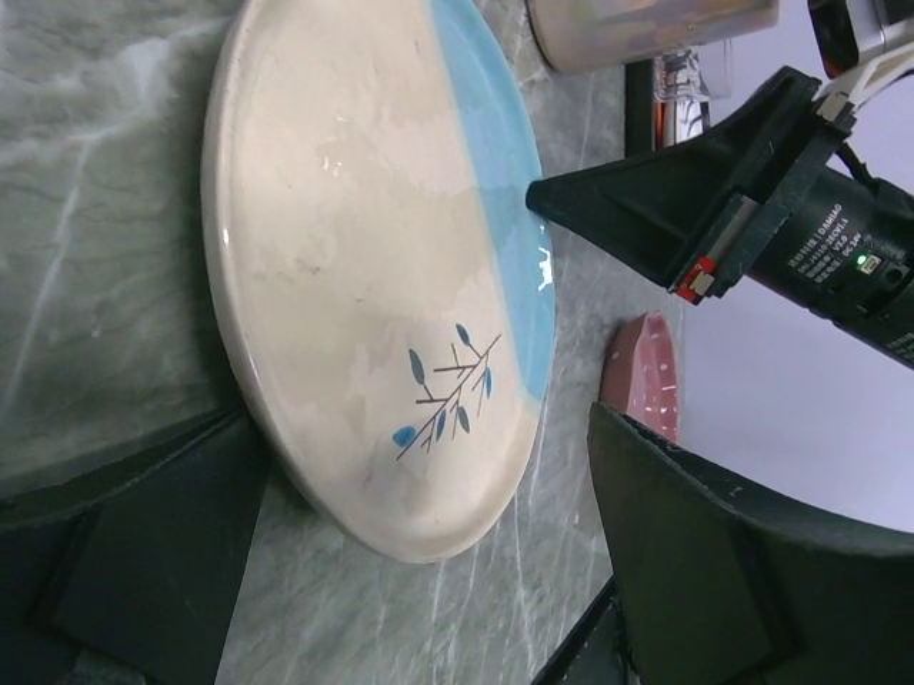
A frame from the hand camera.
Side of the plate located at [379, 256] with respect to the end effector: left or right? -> Left
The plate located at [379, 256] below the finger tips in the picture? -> No
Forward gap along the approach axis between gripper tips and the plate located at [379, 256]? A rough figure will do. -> 0.06 metres
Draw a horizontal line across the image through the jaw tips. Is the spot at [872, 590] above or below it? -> Below
